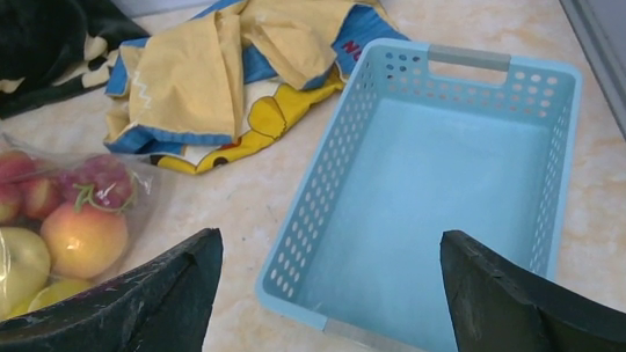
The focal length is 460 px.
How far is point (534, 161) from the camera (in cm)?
46.0
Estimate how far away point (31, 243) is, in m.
0.391
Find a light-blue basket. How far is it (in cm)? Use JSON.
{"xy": [427, 154], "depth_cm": 48.5}
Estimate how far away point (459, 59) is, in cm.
44.9
